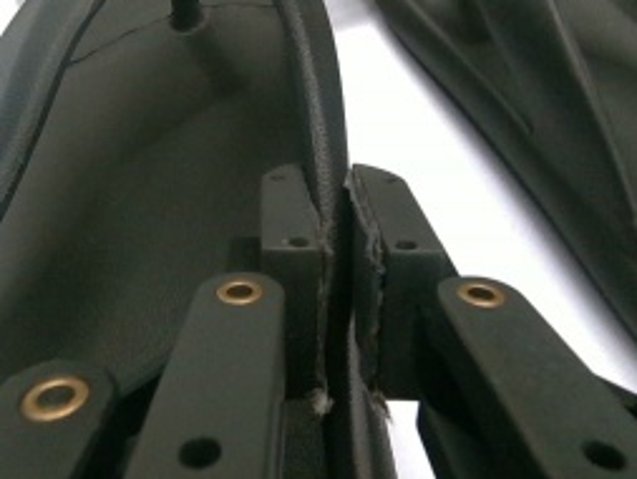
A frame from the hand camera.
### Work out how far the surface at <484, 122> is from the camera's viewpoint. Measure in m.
0.225m

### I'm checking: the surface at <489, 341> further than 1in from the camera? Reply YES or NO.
YES

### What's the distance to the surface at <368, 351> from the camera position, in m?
0.090m

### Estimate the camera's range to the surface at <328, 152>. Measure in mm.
112mm

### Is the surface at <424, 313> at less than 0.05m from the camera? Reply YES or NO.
NO

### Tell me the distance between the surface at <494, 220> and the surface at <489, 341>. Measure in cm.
15.6cm

